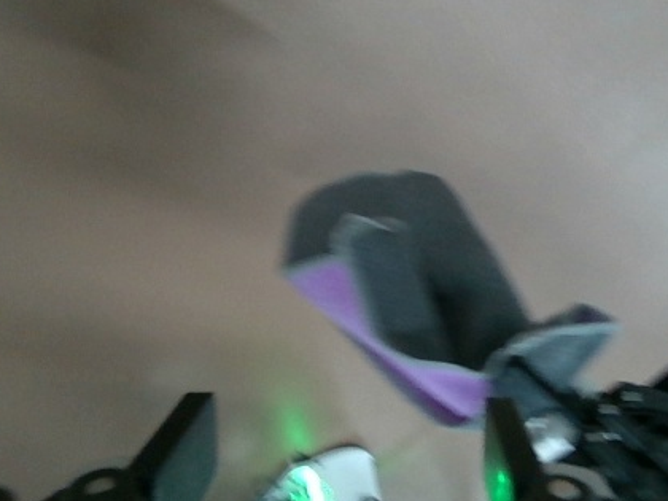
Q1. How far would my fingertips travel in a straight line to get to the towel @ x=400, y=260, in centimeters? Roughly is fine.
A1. about 15 centimeters

